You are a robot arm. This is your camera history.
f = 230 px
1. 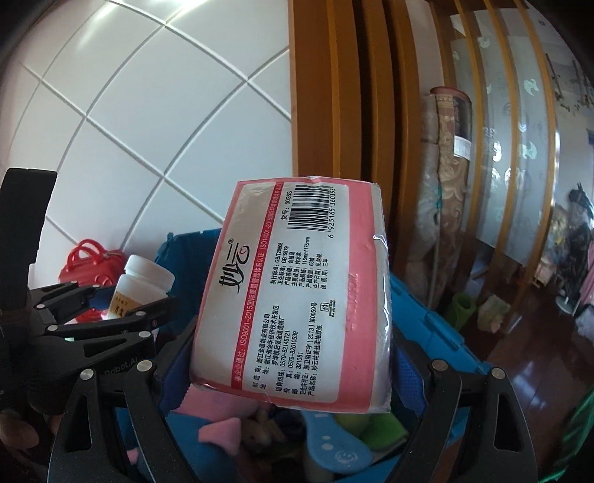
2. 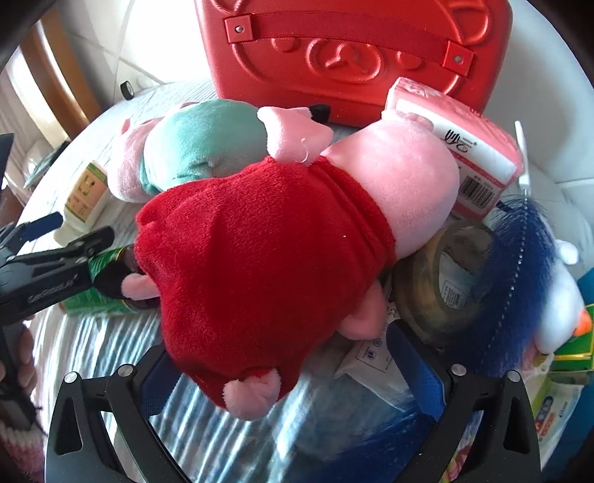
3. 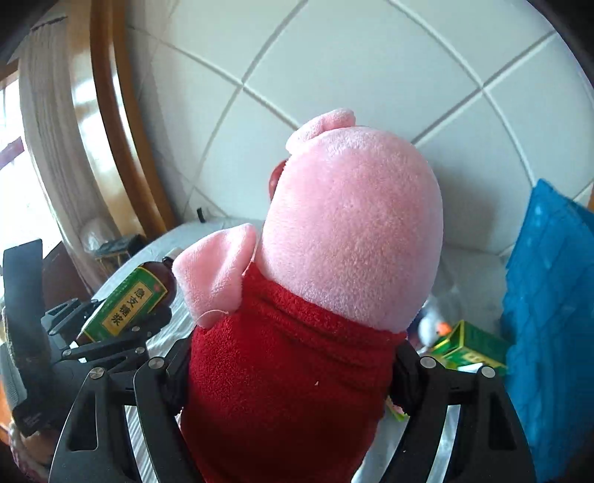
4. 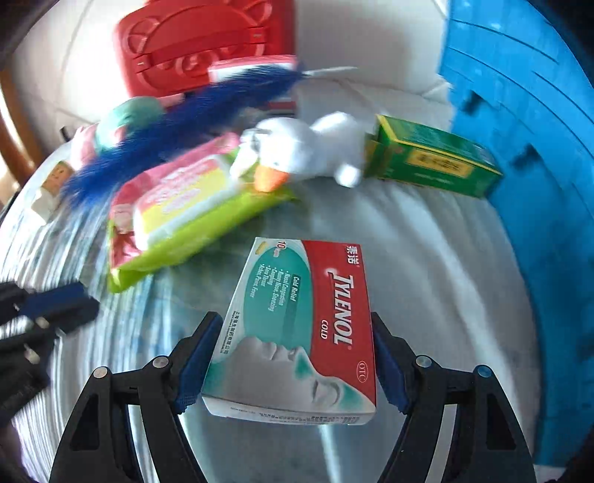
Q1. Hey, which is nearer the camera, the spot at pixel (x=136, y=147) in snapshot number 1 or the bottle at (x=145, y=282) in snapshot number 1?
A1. the bottle at (x=145, y=282) in snapshot number 1

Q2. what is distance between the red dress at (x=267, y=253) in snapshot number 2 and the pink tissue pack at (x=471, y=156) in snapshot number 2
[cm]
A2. roughly 16 cm

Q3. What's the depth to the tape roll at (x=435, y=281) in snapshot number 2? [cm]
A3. roughly 9 cm

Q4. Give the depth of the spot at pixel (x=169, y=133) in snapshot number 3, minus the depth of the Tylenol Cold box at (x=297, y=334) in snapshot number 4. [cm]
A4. 61 cm

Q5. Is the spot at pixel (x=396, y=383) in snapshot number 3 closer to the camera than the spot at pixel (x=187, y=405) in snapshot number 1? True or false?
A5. true

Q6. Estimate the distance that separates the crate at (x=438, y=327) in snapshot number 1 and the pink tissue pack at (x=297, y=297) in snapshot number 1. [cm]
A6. roughly 22 cm

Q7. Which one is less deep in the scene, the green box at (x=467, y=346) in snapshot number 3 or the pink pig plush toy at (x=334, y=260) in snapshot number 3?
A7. the pink pig plush toy

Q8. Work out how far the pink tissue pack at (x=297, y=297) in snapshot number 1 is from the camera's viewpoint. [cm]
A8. roughly 9 cm

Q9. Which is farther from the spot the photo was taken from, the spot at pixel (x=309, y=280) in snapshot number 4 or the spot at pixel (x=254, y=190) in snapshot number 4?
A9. the spot at pixel (x=254, y=190) in snapshot number 4

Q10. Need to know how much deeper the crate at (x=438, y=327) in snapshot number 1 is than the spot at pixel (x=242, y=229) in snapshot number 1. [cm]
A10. roughly 11 cm

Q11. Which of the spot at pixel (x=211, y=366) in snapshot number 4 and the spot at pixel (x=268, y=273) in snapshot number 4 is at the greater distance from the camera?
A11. the spot at pixel (x=268, y=273) in snapshot number 4

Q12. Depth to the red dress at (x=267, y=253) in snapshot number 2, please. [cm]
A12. roughly 7 cm

